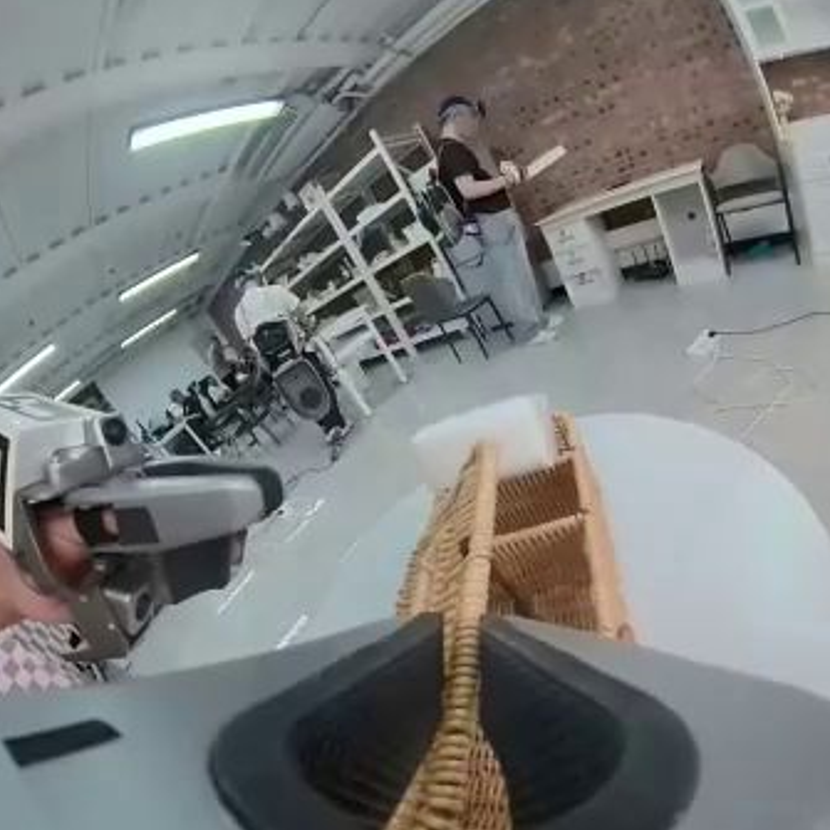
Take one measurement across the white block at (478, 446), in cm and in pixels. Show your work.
Physical span ≈ 10.4 cm
Edges: (420, 464), (550, 425)
Span in the image = √((550 − 420)² + (464 − 425)²) = 136 px
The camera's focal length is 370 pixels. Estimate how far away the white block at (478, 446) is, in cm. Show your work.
Depth = focal length × physical span ÷ span in the image = 370 × 10.4 ÷ 136 = 28.3 cm
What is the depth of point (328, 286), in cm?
431.5
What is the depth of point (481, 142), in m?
2.757
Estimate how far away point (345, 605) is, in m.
0.395
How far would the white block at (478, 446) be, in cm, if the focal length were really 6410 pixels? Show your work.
Depth = focal length × physical span ÷ span in the image = 6410 × 10.4 ÷ 136 = 490.2 cm
